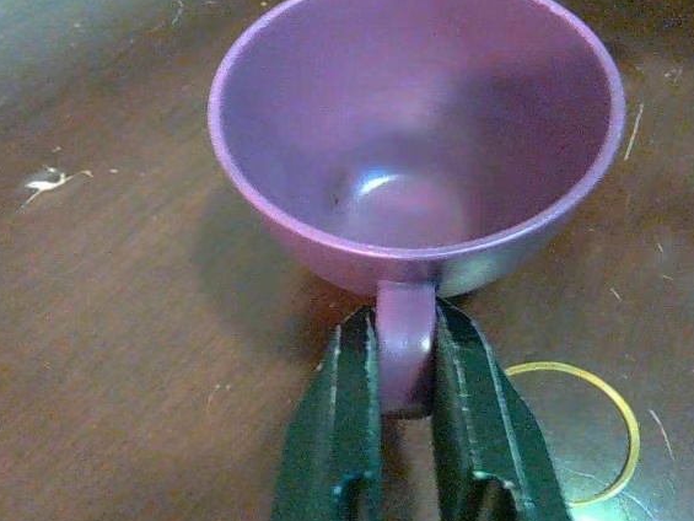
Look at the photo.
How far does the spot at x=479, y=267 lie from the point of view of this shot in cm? roughly 9.7 centimetres
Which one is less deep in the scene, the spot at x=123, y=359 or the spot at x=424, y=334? the spot at x=424, y=334
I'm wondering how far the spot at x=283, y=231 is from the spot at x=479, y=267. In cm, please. roughly 3.9 centimetres
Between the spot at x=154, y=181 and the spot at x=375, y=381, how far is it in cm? roughly 16.0 centimetres
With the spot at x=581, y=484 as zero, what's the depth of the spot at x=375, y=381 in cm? roughly -5.4 centimetres
